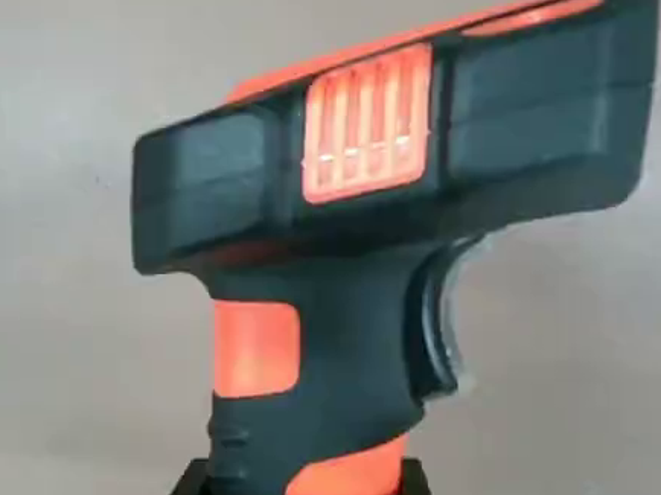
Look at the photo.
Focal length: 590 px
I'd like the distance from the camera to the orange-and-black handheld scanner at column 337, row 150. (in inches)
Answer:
4.4 inches.
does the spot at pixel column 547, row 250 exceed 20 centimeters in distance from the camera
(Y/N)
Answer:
Y.
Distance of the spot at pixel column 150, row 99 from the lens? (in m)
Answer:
0.372 meters.
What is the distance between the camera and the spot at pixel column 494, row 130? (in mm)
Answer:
103 millimeters.
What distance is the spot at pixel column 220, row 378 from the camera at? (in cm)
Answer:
13.9 centimeters.
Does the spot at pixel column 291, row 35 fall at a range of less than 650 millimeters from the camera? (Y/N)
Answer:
Y.
